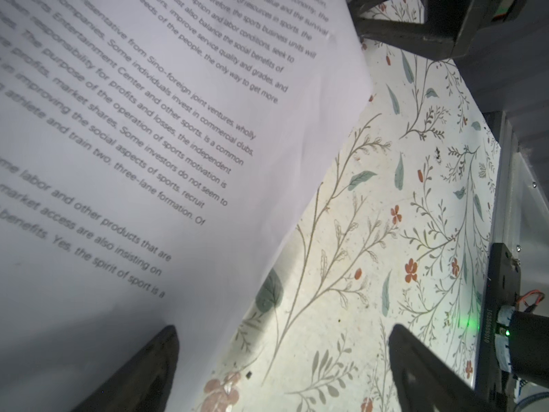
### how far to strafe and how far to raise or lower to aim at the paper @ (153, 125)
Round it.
2 in to the left, then 3 in up.

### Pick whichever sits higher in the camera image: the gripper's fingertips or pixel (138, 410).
The gripper's fingertips.

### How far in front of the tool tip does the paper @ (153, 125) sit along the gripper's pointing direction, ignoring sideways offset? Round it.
2 in.

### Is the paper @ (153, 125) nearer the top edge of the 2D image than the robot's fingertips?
Yes.

